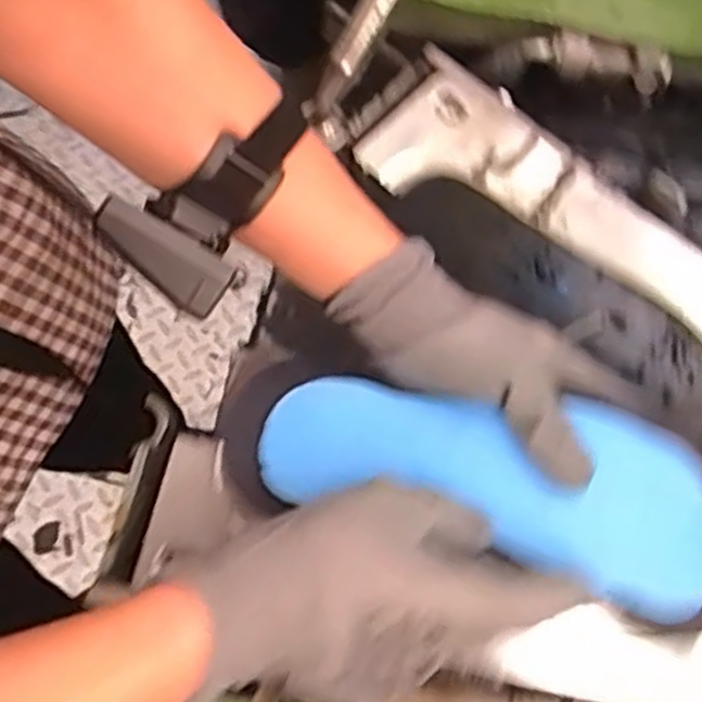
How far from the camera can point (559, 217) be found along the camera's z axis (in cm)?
48.5

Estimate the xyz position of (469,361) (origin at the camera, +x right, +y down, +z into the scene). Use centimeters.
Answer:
(6.1, 0.5, 41.4)

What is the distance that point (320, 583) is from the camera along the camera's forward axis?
0.358 m

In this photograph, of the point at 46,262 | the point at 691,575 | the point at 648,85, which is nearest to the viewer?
the point at 691,575

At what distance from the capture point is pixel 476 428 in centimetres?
43.3

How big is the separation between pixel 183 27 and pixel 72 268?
0.273m

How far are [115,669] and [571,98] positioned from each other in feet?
1.796

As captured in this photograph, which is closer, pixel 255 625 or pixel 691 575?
pixel 255 625

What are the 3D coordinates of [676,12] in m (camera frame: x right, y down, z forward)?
(0.221, -0.229, 0.499)

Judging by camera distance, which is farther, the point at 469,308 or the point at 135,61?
the point at 469,308

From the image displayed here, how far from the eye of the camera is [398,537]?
37.6cm

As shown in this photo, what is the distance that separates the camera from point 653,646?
428 mm

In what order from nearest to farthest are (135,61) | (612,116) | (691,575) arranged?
(135,61) < (691,575) < (612,116)

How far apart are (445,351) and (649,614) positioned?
165 mm

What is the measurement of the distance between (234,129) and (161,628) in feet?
0.693

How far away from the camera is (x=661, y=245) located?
462 millimetres

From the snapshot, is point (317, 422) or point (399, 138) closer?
point (317, 422)

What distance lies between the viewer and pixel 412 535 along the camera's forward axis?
379 mm

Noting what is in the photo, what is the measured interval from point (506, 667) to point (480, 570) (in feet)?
0.230

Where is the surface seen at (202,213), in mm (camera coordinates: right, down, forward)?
(-70, -67, 391)

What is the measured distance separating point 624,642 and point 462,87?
0.346 metres

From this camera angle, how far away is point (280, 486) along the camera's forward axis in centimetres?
43.5

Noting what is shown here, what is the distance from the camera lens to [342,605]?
35.6 cm
